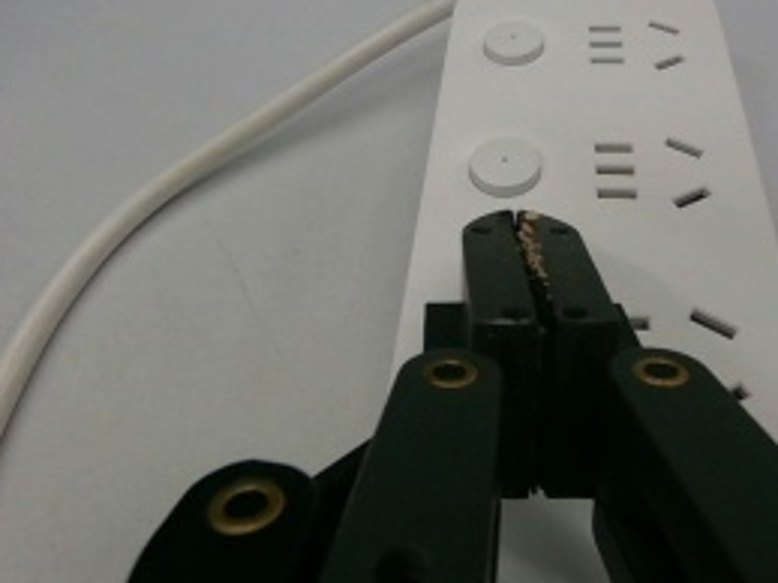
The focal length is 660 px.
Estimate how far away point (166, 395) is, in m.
0.139
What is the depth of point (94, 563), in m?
0.118
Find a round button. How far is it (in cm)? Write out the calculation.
Location: (497, 163)
Edge pixels: (470, 168), (539, 168)
Size in the image = 539 - 470 = 69 px
Real size ~ 1.4 cm
Distance from the camera = focal length * real size / size in the image = 660 * 1.4 / 69 = 13.4 cm
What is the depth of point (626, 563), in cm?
6.8
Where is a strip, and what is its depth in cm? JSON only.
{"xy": [572, 109], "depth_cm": 14.2}
